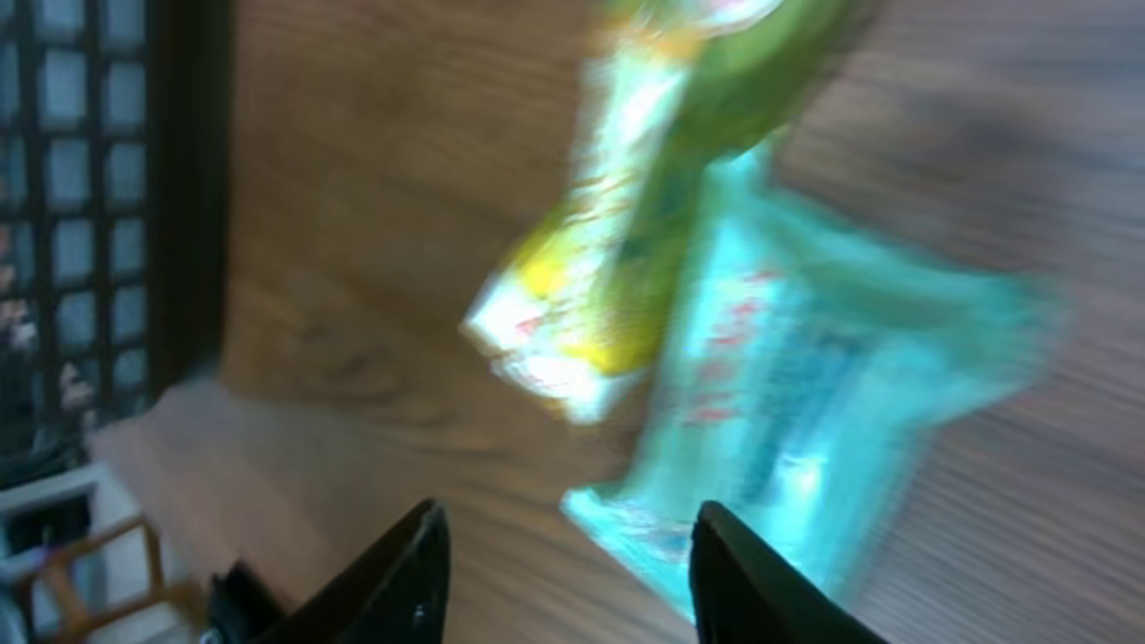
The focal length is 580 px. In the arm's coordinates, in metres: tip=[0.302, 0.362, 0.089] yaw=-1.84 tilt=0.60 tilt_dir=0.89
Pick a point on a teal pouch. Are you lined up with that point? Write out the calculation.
Teal pouch: pixel (848, 340)
Where the gripper would land if it went straight down: (734, 384)
Offset right in the picture ≈ 0.030 m
Offset up in the picture ≈ 0.018 m
Picture right, in the arm's axes = (cos(yaw), sin(yaw)) = (cos(-1.84), sin(-1.84)) = (-0.266, -0.964)
Picture up, in the arm's axes = (-sin(yaw), cos(yaw)) = (0.964, -0.266)
Move = offset right × picture right + offset up × picture up = 0.030 × (-0.266, -0.964) + 0.018 × (0.964, -0.266) = (0.009, -0.034) m
Goal = tip + move = (0.302, 0.362) + (0.009, -0.034) = (0.311, 0.328) m
Length of the move = √(0.009² + (-0.034)²) = 0.035 m
Lined up (within 0.02 m)? 0.035 ≥ 0.02, so no
